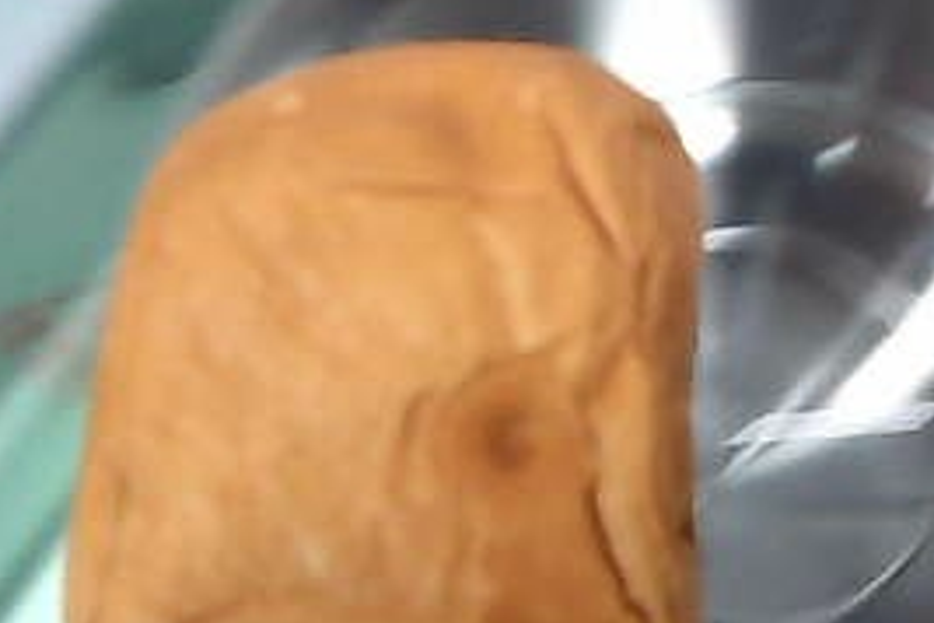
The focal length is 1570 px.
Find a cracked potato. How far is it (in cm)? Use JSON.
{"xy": [386, 610], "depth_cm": 9.7}
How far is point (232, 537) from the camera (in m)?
0.10
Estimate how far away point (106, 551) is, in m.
0.10
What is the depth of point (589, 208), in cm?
10.4
